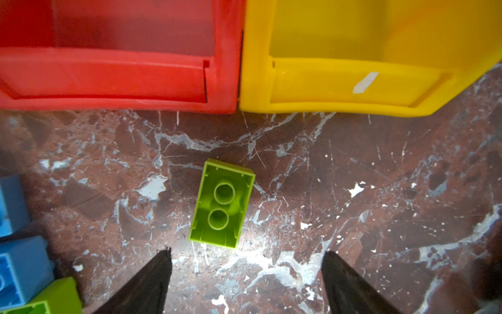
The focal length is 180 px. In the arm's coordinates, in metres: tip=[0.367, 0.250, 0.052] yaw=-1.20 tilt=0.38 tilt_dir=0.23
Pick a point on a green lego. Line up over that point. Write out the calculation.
Green lego: pixel (227, 181)
Spot straight below the gripper: (240, 239)
Offset right in the image ≈ -0.009 m
Offset up in the image ≈ 0.036 m
Image right, in the arm's axes = (cos(yaw), sin(yaw)) = (cos(-1.20), sin(-1.20)) = (0.362, -0.932)
Image up, in the arm's axes = (-sin(yaw), cos(yaw)) = (0.932, 0.362)
Move = offset right × image right + offset up × image up = -0.009 × (0.362, -0.932) + 0.036 × (0.932, 0.362) = (0.030, 0.021) m
New position = tip + move = (0.367, 0.250) + (0.030, 0.021) = (0.397, 0.271) m
Distance to move = √(0.030² + 0.021²) = 0.037 m
Already lined up (within 0.02 m)? 0.037 ≥ 0.02, so no
